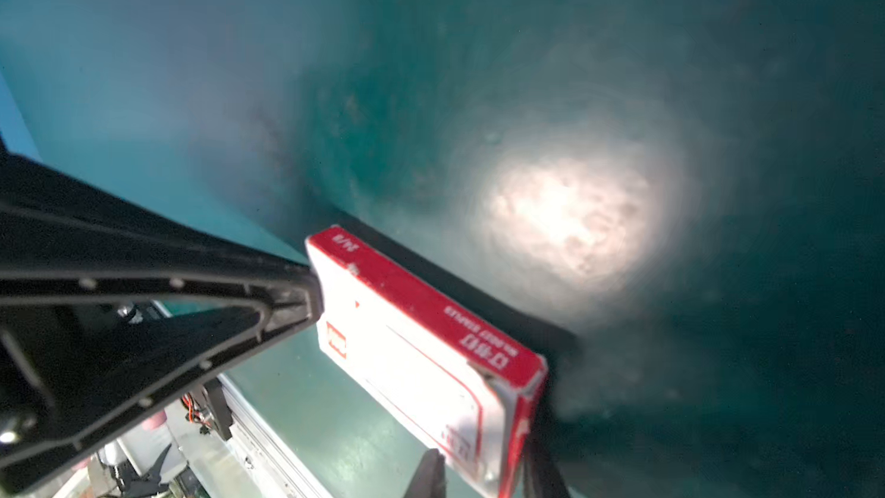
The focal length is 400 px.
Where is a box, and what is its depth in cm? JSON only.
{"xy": [455, 379], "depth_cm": 8.5}
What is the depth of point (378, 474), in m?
0.170
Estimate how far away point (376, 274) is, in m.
0.097
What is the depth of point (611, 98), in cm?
5.8
